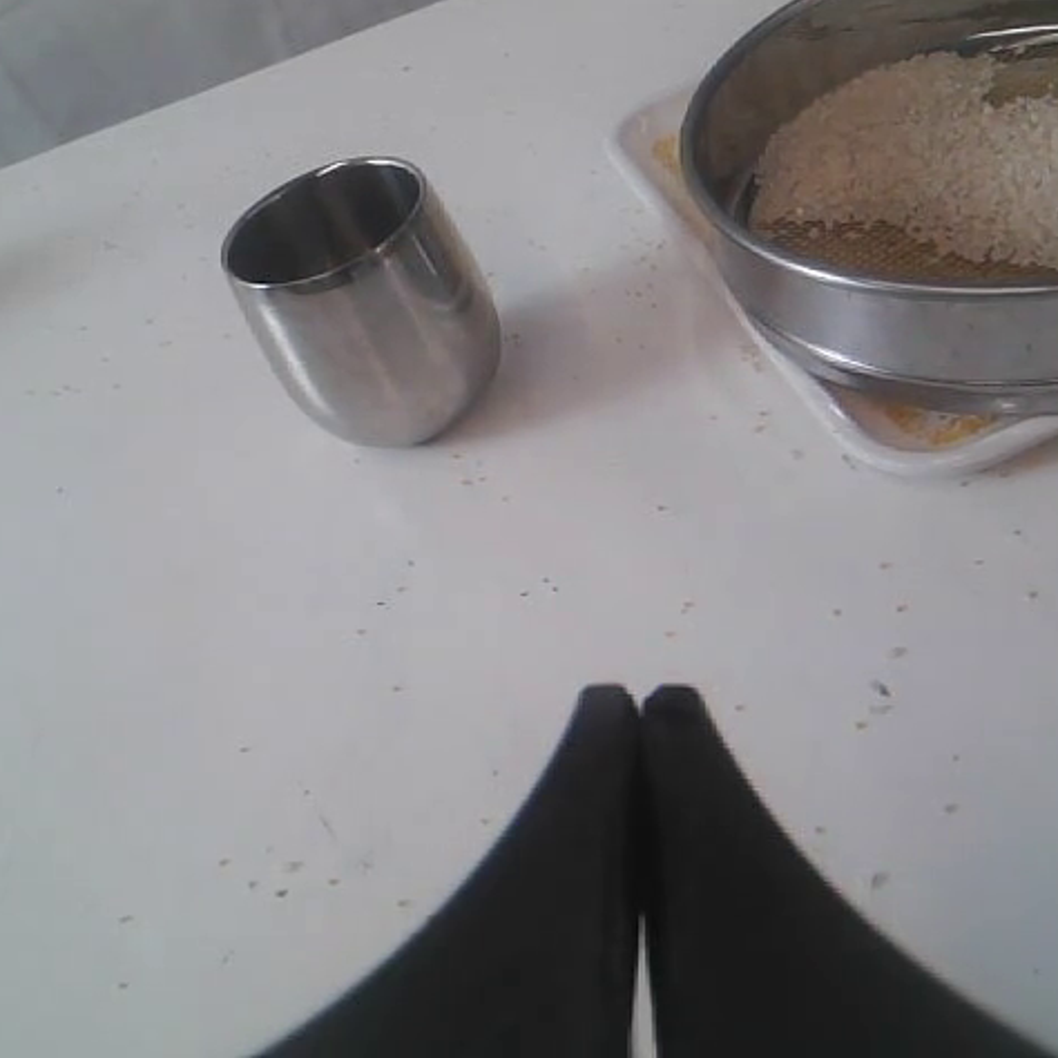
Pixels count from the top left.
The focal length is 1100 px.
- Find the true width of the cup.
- about 7.1 cm
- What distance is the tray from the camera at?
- about 31.9 cm
